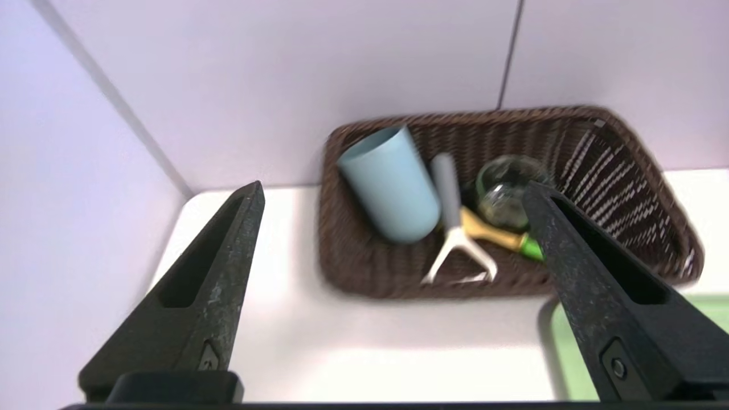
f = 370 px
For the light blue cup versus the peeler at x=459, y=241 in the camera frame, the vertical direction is up.
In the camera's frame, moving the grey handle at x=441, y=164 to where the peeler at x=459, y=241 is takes 1.3 centimeters right, 8.0 centimeters down and 2.3 centimeters back.
